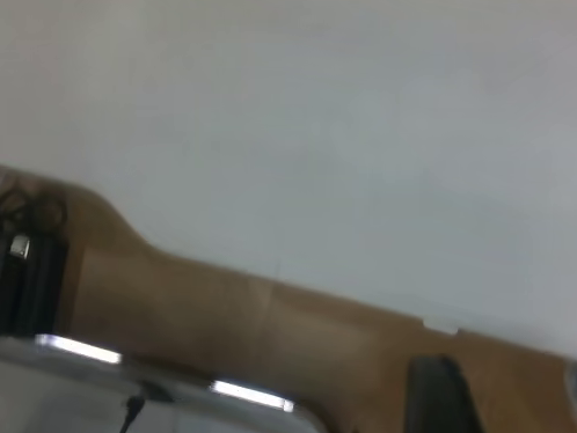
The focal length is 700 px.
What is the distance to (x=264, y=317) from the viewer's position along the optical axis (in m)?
1.230

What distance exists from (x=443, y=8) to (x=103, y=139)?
0.700 ft

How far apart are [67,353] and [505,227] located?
64.9 centimetres

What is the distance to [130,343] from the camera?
130.6cm

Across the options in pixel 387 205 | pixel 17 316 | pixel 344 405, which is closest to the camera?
pixel 387 205

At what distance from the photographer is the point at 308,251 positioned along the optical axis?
1.320 ft

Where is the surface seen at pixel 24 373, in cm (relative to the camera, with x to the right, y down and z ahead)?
(-27.6, 16.5, 73.8)

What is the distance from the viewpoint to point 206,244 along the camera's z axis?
16.08 inches

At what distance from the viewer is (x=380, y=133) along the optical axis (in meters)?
0.408

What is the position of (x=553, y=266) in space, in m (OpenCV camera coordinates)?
(0.145, 0.028, 0.390)

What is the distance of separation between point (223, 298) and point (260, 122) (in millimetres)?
873

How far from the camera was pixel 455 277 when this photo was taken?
39.3cm

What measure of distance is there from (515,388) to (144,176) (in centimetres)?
85.3

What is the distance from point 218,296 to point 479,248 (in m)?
0.908

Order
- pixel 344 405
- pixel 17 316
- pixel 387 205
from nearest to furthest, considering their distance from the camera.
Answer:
pixel 387 205
pixel 344 405
pixel 17 316

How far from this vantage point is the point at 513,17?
41.0cm

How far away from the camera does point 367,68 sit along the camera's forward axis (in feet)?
1.357

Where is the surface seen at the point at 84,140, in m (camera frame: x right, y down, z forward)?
(-0.123, -0.046, 0.423)

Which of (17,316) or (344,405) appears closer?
(344,405)

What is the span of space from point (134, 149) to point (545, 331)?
0.254 meters

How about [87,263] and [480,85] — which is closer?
[480,85]

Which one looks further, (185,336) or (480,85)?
(185,336)

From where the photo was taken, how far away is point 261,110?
1.365 feet
